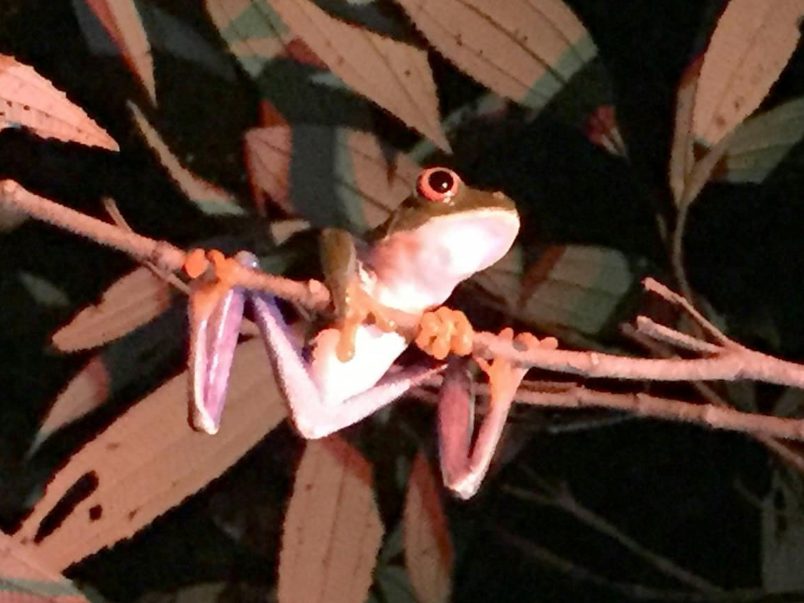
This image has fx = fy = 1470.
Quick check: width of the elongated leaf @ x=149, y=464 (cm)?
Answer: 1.8 centimetres.
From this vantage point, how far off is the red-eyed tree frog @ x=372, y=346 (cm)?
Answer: 21.2 centimetres.
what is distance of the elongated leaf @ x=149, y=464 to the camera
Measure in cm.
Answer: 25.8 centimetres.
